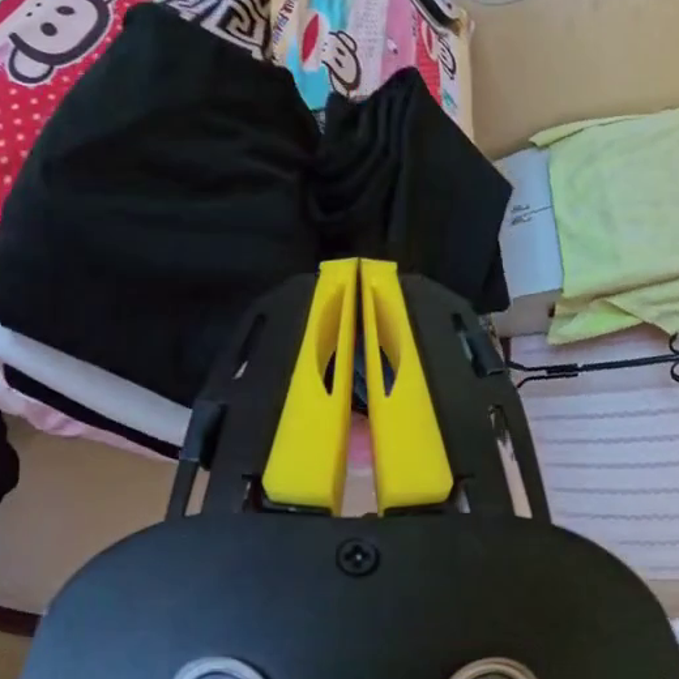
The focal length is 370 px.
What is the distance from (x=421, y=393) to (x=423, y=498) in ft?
0.075

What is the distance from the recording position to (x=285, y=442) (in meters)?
0.072

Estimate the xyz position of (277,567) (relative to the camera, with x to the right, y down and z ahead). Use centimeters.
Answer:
(-0.9, 3.4, 4.9)

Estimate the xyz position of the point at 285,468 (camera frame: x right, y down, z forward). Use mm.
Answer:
(-10, 24, 68)

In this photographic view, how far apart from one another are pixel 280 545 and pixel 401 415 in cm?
3.5

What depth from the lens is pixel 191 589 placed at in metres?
0.046

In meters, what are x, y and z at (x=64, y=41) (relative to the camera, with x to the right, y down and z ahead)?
(-0.304, -0.297, 0.240)

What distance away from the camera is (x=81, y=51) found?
0.254m

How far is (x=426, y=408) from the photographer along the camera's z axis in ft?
0.248

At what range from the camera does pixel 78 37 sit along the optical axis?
0.249 m

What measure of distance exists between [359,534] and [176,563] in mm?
28

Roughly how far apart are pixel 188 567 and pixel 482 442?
5.7 cm

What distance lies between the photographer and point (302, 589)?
0.047 meters

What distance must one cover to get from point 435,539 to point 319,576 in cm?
1.8

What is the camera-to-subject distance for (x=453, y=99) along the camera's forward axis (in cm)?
71.2

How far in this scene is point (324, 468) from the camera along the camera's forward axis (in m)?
0.068

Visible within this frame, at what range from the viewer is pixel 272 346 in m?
0.089
